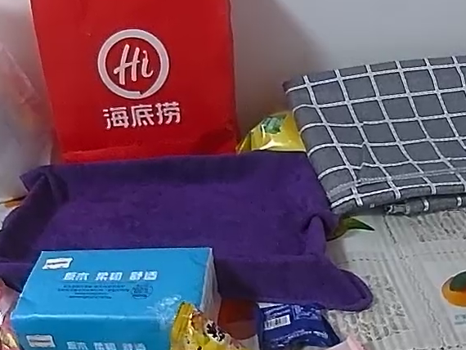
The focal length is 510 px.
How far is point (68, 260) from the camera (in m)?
0.390
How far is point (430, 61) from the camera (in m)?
0.662
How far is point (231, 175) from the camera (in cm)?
59.6
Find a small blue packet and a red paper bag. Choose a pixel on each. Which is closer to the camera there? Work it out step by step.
Small blue packet: pixel (283, 325), depth: about 39.1 cm
Red paper bag: pixel (133, 38), depth: about 51.7 cm
Compare the depths: 39.1 < 51.7
Closer to the camera: small blue packet
